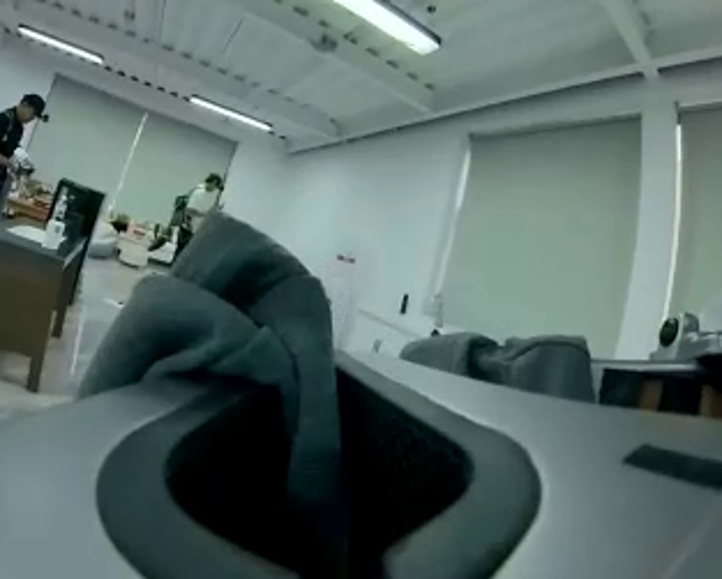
<question>Does the surface at (612, 271) appear closer to the camera than the surface at (68, 116) in this picture? Return a boolean.</question>
<answer>True</answer>
<question>What's the depth of the surface at (10, 54) in this frame in m? Number only.</question>
<answer>2.43</answer>
<question>What's the camera's distance to the surface at (554, 317) in m? Number only.</question>
<answer>2.46</answer>
